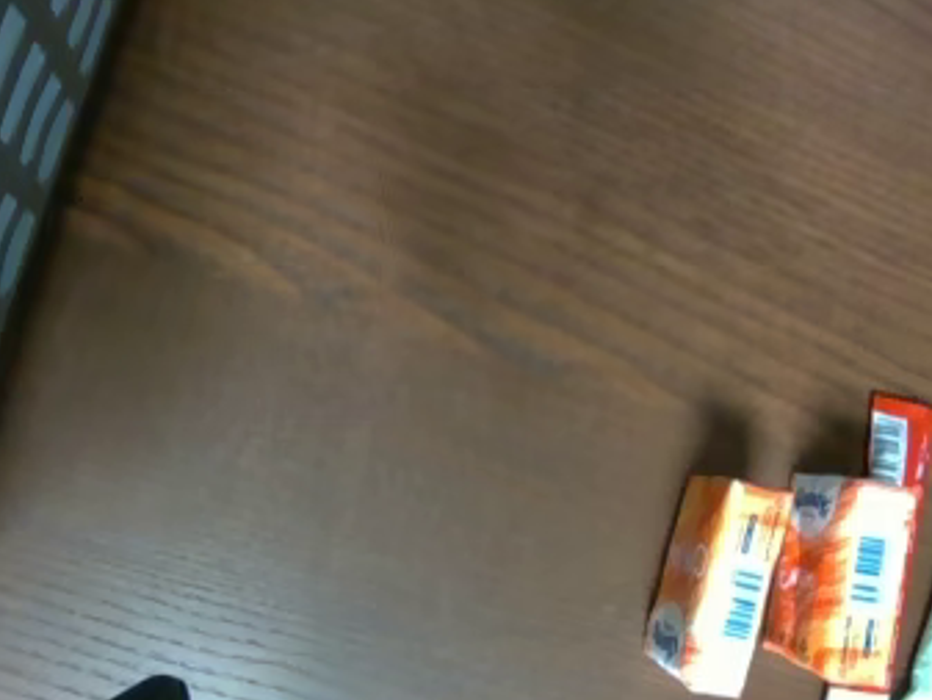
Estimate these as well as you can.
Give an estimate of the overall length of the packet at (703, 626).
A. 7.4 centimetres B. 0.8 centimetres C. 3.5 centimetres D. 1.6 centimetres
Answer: A
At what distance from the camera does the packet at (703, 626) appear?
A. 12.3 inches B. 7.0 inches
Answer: A
